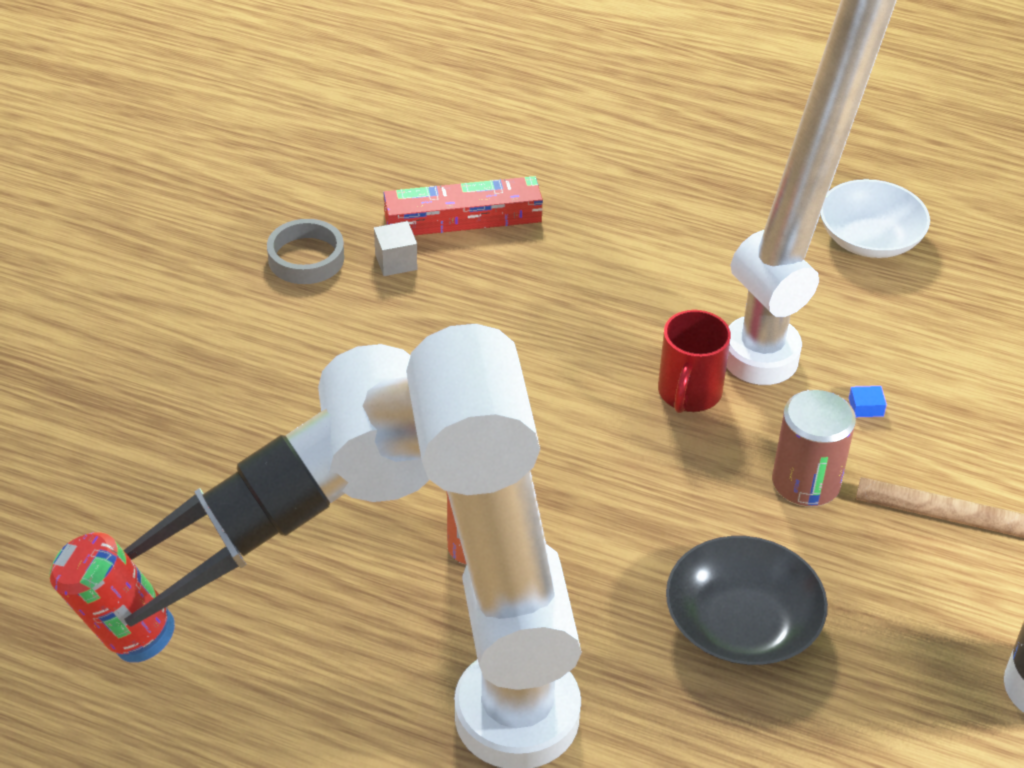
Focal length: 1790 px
Edge to edge, the bowl seen at x=746, y=600 spans 0.5 ft.
In this photo, of the roll of tape and the can seen at x=813, y=447, the more distant one is the roll of tape.
Taking its longest dimension, the can seen at x=813, y=447 measures about 0.4 ft.
The width across the roll of tape works out to 0.3 ft.
